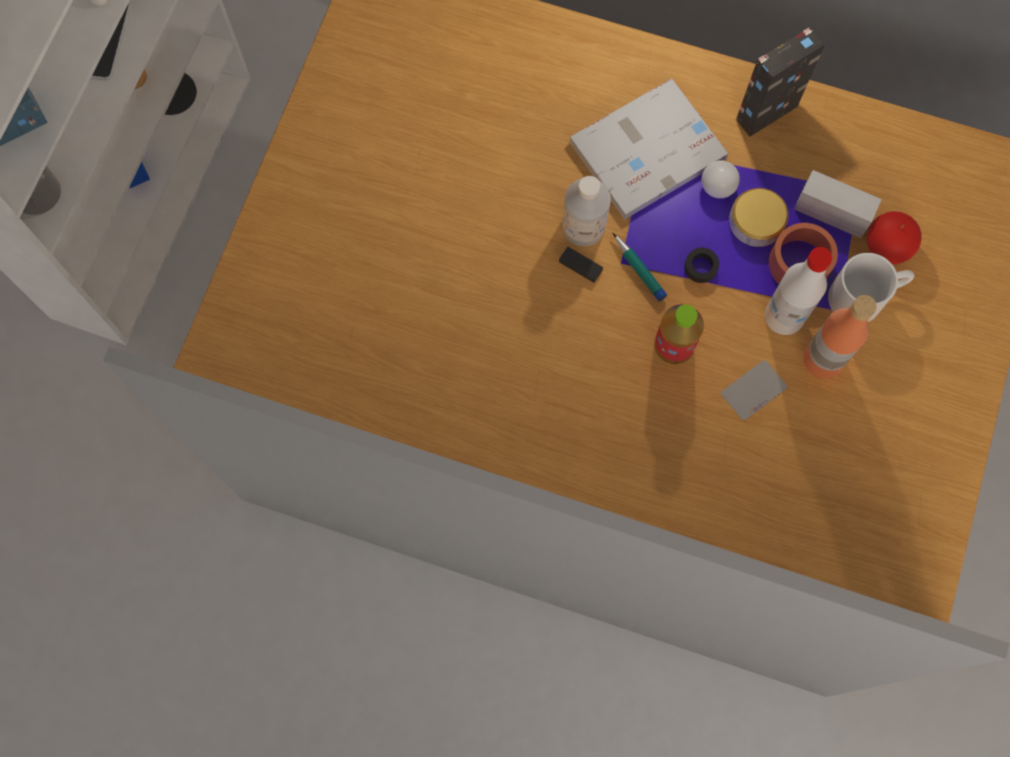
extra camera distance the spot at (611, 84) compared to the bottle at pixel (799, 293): 0.27 meters
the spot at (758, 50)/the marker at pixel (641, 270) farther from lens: The spot at (758, 50)
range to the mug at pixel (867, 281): 1.93 meters
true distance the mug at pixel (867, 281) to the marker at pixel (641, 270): 0.34 meters
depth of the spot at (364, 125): 2.02 meters
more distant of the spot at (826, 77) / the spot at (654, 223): The spot at (826, 77)
